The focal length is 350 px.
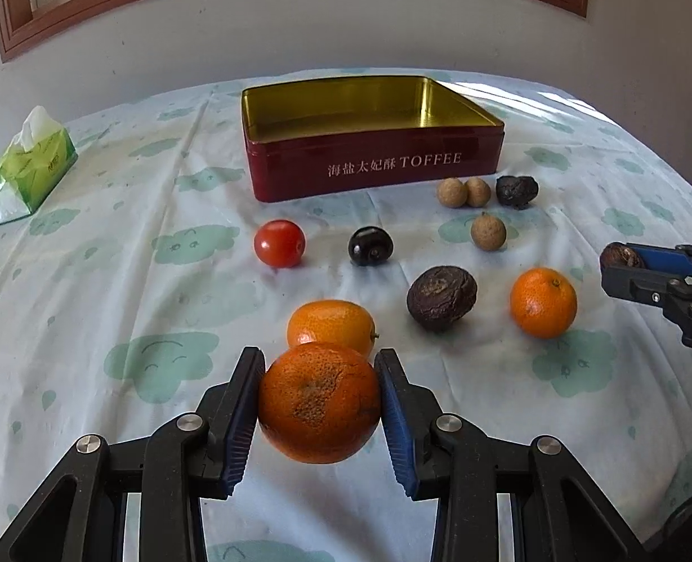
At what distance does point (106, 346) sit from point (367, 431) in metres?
0.163

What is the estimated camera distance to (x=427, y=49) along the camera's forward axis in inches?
25.63

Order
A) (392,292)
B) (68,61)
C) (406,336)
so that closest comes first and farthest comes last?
(406,336) < (392,292) < (68,61)

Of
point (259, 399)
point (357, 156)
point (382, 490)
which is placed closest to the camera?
point (259, 399)

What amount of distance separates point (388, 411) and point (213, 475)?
5.4 cm

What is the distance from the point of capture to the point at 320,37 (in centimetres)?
60.5

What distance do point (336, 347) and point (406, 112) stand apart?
392mm

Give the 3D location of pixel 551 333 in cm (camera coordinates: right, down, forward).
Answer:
(11.5, 3.0, 16.7)

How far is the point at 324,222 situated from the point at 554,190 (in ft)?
0.774

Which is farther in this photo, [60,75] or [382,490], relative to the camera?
[60,75]

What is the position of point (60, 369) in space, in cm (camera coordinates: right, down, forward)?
(-17.2, 5.7, 15.3)

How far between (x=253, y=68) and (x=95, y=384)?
27.97 inches

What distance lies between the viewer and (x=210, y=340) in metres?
0.177

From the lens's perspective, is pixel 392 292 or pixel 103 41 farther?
pixel 103 41

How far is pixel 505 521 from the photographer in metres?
0.115

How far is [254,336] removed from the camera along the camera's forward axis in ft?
0.593

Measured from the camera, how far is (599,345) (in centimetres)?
17.4

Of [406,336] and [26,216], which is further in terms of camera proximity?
[26,216]

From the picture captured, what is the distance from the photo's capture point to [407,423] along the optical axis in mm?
83

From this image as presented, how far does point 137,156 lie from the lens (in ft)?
1.112

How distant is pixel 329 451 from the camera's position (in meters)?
0.096

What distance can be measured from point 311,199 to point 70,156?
36.0 centimetres

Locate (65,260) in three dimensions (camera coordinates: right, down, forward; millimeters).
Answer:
(-232, -15, 218)
